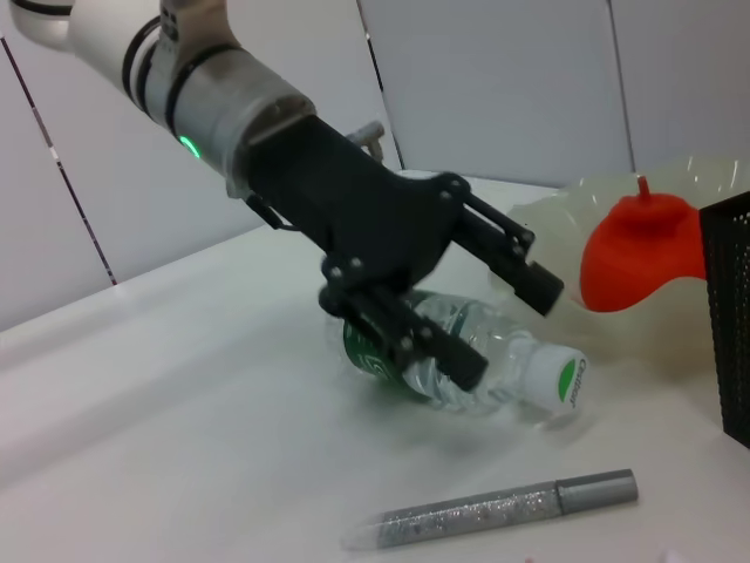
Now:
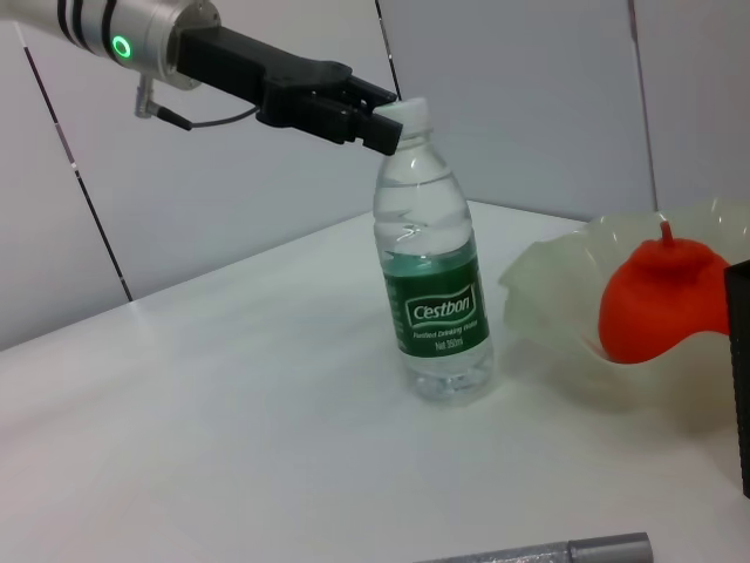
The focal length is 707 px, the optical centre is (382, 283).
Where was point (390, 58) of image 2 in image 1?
[368, 38]
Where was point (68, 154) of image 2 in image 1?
[46, 138]
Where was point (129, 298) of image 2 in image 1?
[113, 281]
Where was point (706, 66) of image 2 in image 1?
[677, 25]
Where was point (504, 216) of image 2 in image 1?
[485, 186]
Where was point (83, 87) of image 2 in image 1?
[58, 71]
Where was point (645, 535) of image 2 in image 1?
[629, 471]
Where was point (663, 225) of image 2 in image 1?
[640, 181]
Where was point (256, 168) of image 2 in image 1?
hidden
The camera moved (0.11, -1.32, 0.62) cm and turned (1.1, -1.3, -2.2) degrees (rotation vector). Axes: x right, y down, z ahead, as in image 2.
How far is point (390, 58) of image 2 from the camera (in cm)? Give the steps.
Same point in image 1: (368, 38)
Lens distortion: small
Without the rotation = (368, 38) rotated by (-1.1, 1.3, 2.2) degrees = (393, 53)
Disparity in y = 53 - 58 = -5 px, too small to triangulate
Depth: about 90.0 cm
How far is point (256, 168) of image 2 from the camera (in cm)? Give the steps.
Same point in image 1: hidden, so can't triangulate
Depth: about 86.7 cm
